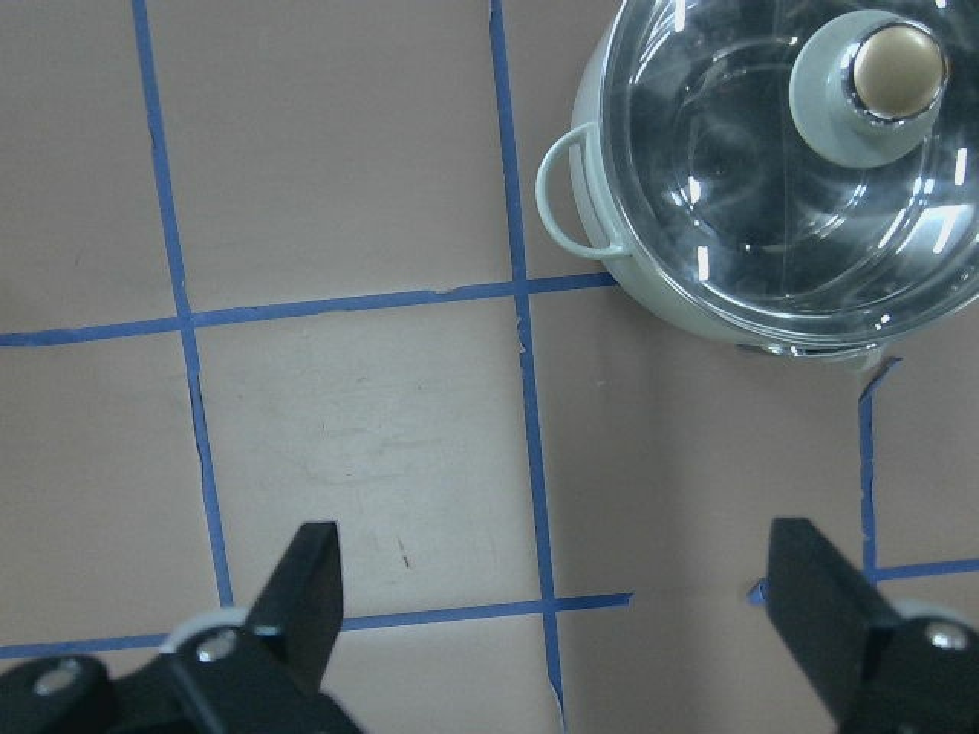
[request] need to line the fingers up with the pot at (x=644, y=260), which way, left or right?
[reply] right
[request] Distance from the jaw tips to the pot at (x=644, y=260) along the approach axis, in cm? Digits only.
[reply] 21.5
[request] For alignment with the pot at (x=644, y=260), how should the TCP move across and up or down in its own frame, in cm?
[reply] right by 5.5 and up by 4.8
